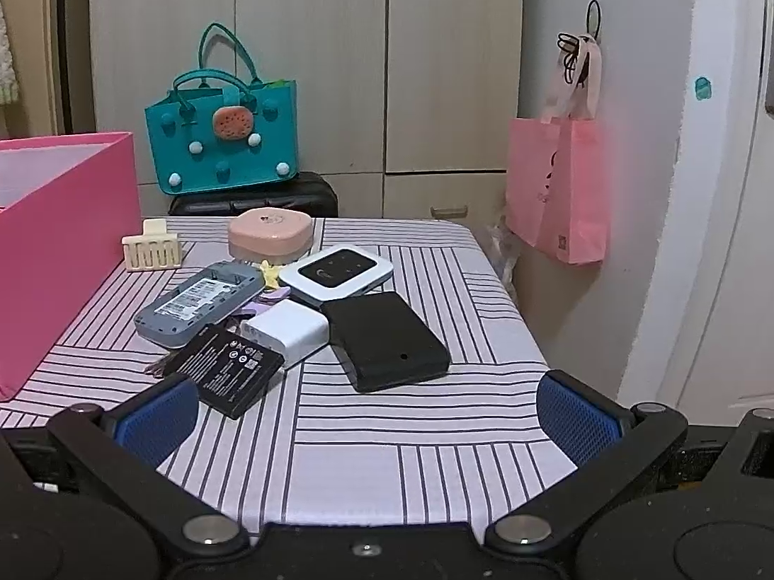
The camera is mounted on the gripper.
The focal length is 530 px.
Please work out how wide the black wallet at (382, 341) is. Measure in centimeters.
6.3 centimeters
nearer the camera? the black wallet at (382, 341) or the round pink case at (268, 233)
the black wallet
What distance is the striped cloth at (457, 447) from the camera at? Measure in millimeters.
267 millimeters
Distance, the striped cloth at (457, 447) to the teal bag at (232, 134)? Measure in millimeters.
883 millimeters
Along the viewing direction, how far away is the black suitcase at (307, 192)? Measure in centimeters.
111.1 centimeters
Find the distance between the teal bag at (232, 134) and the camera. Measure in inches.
39.9 inches
